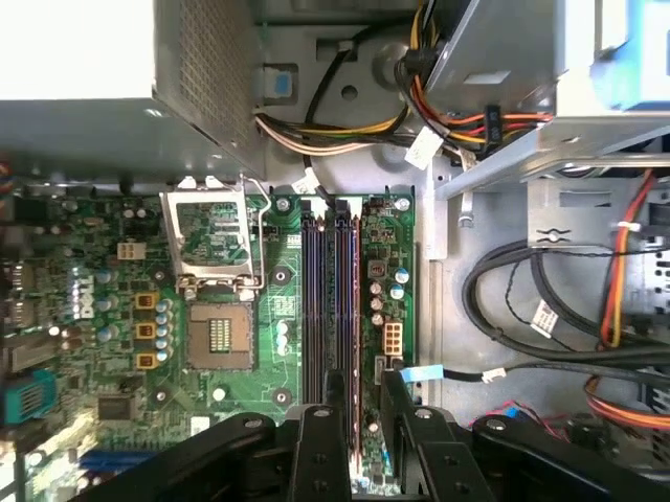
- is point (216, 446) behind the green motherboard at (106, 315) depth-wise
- no
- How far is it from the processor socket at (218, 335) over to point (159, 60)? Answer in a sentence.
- The vector from the processor socket at (218, 335) to point (159, 60) has a length of 7.0 inches.
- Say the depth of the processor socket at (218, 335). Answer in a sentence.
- From the look of it, the processor socket at (218, 335) is 10.0 inches from the camera.
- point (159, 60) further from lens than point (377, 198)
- no
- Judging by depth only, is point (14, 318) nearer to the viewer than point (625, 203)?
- no
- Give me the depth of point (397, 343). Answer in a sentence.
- From the look of it, point (397, 343) is 9.6 inches from the camera.
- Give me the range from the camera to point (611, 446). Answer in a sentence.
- The distance between the camera and point (611, 446) comes out to 9.4 inches.
